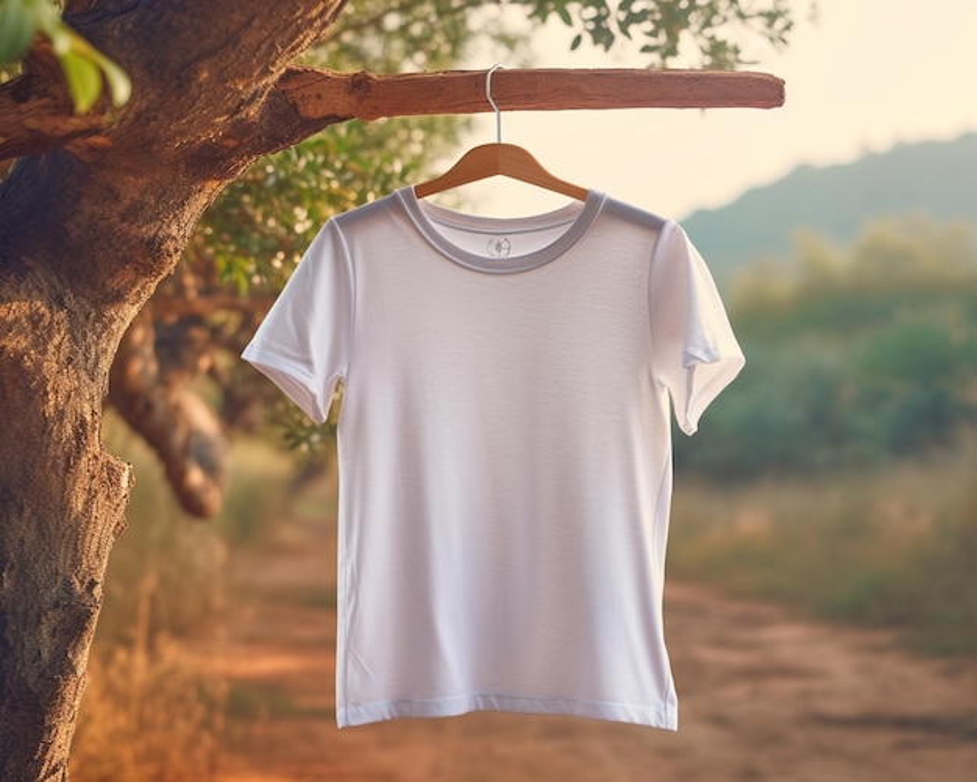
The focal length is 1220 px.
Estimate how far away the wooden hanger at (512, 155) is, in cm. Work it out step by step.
Edge pixels: (414, 190), (589, 190)
Real span ≈ 29.2 cm
Span in the image = 589 - 414 = 175 px
Distance = focal length · real span / span in the image = 1220 · 29.2 / 175 = 203.6 cm
